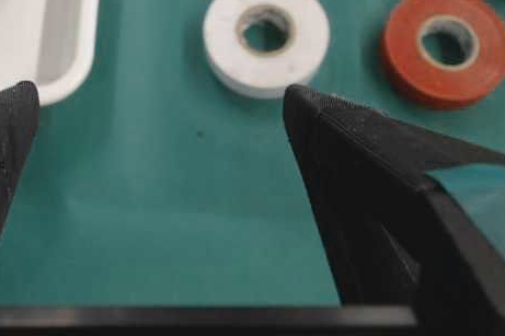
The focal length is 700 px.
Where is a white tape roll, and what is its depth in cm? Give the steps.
Position in the image: (257, 73)
Edge pixels: (204, 37), (329, 37)
Apparent size = 329 - 204 = 125 px
Physical size: about 7.6 cm
Depth = focal length * physical size / apparent size = 700 * 7.6 / 125 = 42.6 cm
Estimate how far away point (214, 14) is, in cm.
43.9
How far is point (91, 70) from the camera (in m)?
0.45
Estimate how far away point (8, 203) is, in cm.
14.7
